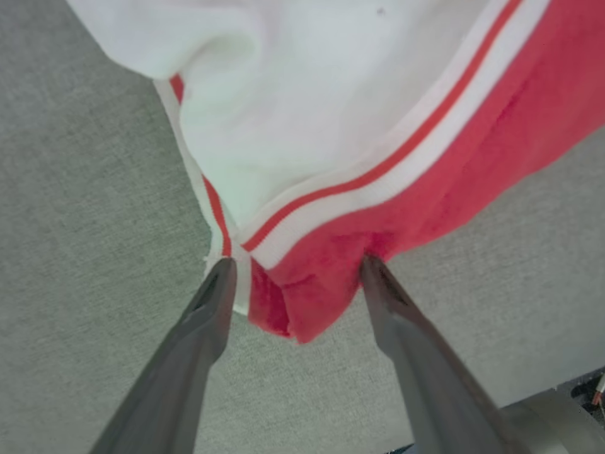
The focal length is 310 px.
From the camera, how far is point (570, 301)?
0.153 m

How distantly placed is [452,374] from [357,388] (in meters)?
0.113

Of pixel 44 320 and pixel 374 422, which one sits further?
pixel 374 422

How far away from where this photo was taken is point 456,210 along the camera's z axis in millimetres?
119

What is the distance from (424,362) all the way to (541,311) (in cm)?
12.9

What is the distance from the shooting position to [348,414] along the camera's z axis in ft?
0.550

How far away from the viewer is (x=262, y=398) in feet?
0.516

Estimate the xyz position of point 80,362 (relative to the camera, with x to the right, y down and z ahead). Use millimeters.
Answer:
(-104, 64, 143)

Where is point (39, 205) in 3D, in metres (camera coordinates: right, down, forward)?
(-0.109, -0.009, 0.123)

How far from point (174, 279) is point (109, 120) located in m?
0.068

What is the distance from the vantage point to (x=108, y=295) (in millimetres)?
134

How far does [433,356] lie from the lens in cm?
6.6

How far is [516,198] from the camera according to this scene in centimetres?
12.9

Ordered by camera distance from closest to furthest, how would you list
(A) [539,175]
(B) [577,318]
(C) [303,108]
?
(C) [303,108]
(A) [539,175]
(B) [577,318]

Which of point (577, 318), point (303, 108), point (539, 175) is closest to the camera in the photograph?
point (303, 108)

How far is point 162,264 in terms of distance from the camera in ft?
0.430

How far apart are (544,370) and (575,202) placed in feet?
0.329

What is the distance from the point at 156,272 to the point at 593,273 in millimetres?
208

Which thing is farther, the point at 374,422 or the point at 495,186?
the point at 374,422

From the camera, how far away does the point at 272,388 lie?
156 mm

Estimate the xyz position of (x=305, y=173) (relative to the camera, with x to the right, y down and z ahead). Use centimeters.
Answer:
(0.1, -1.8, 10.4)

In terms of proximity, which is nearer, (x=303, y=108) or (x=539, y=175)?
(x=303, y=108)
